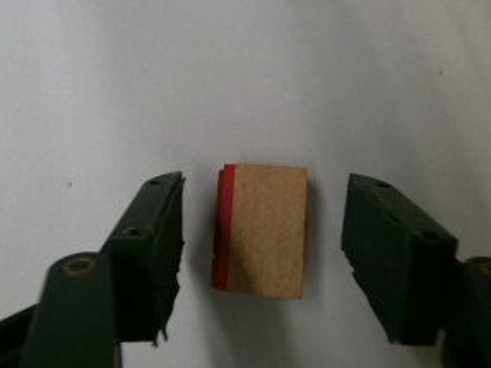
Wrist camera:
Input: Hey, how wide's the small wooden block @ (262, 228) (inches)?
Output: 1.0
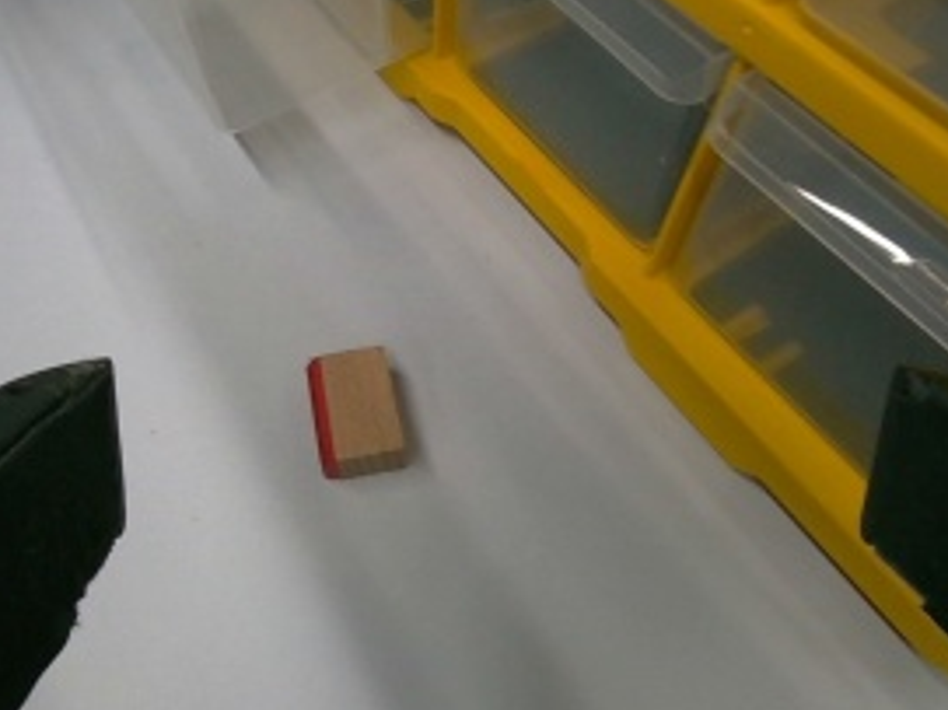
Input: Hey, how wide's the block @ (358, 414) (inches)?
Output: 1.0
